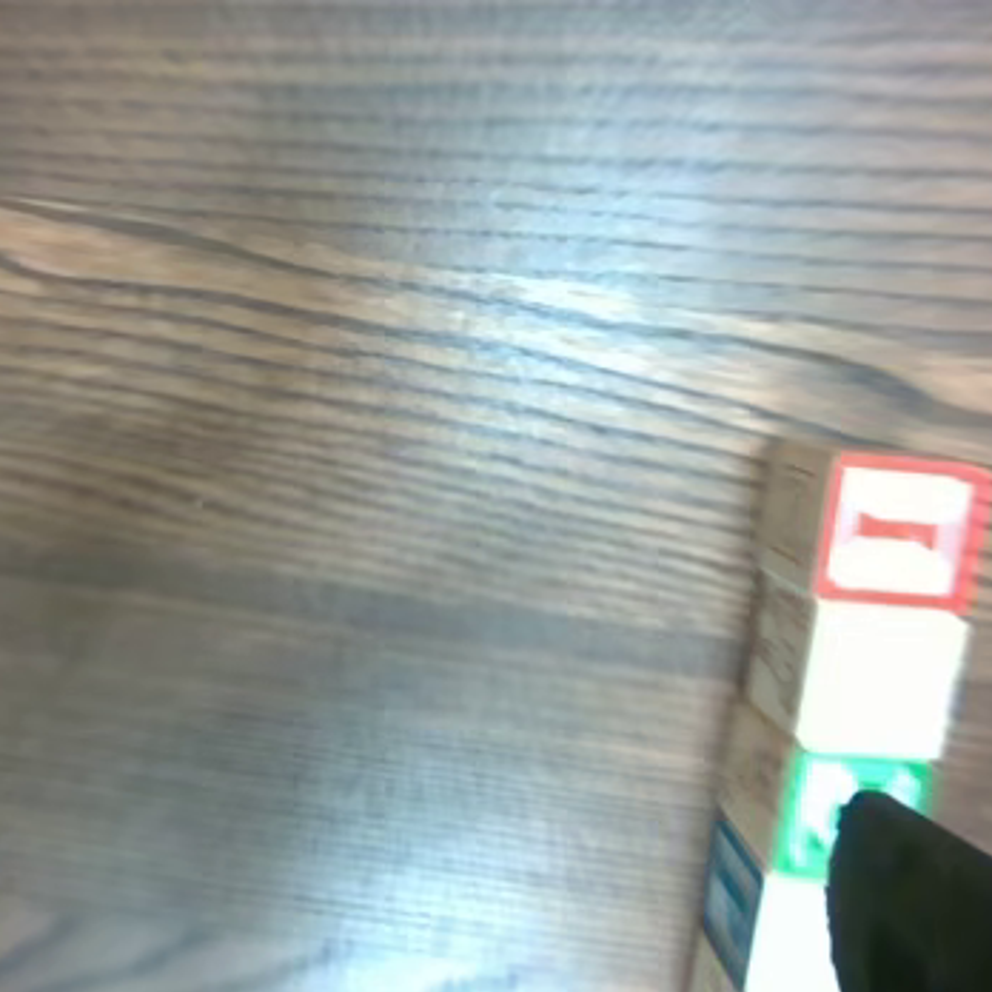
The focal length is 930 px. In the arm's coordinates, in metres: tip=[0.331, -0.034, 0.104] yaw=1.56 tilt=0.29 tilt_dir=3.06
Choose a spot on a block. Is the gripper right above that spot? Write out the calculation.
Block: pixel (870, 514)
Where the gripper would land: (373, 579)
Error right in the image ≈ 0.096 m
Error up in the image ≈ 0.021 m
Image right, in the arm's axes = (cos(yaw), sin(yaw)) = (cos(1.56), sin(1.56)) = (0.011, 1.000)
Image up, in the arm's axes = (-sin(yaw), cos(yaw)) = (-1.000, 0.011)
Move = error right × image right + error up × image up = 0.096 × (0.011, 1.000) + 0.021 × (-1.000, 0.011) = (-0.020, 0.096) m
Goal = tip + move = (0.331, -0.034) + (-0.020, 0.096) = (0.311, 0.062) m
Length of the move = √((-0.020)² + 0.096²) = 0.098 m
Lined up (within 0.02 m)? 0.098 ≥ 0.02, so no
